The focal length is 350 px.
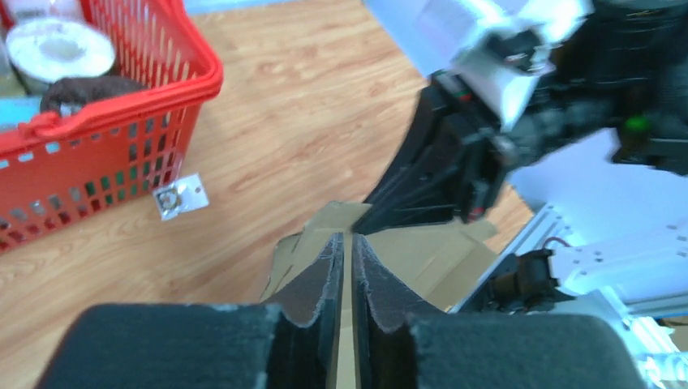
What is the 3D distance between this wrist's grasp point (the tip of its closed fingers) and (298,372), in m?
0.101

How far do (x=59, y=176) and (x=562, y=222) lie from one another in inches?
36.40

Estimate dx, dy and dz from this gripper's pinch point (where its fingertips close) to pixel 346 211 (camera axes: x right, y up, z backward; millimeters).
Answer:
(-2, 8, -102)

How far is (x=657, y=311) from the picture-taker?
28.88 inches

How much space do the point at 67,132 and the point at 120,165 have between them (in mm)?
124

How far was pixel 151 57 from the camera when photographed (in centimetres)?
39.5

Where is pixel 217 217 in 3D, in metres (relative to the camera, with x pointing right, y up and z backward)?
(-0.192, -0.029, -0.508)

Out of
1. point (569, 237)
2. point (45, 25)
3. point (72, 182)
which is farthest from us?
point (569, 237)

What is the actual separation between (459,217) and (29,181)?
36.4 centimetres

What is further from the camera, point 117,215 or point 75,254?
point 117,215

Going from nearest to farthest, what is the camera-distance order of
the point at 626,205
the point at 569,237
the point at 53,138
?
the point at 53,138 < the point at 626,205 < the point at 569,237

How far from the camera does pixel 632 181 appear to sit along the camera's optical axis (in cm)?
68.8

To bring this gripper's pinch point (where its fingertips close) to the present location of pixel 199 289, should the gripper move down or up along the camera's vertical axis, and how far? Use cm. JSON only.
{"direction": "down", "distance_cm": 10.3}

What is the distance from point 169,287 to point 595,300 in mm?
826

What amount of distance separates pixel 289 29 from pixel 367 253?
2.406 feet

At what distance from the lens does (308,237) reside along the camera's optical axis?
250 millimetres

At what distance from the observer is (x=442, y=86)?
0.715 feet

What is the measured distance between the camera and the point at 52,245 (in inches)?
16.34

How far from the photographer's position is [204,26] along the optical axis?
2.126 ft

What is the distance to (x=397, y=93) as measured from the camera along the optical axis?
78.4cm

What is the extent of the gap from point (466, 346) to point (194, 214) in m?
0.520

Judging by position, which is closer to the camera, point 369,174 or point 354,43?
point 369,174

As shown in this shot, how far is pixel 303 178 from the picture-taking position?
59.4 cm

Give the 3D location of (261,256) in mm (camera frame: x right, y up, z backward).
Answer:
(-129, -85, -510)

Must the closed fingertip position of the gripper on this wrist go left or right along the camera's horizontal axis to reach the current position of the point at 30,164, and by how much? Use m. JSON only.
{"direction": "left", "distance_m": 0.258}

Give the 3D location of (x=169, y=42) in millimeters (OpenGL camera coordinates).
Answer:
(-184, 158, -353)

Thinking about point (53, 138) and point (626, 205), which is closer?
point (53, 138)
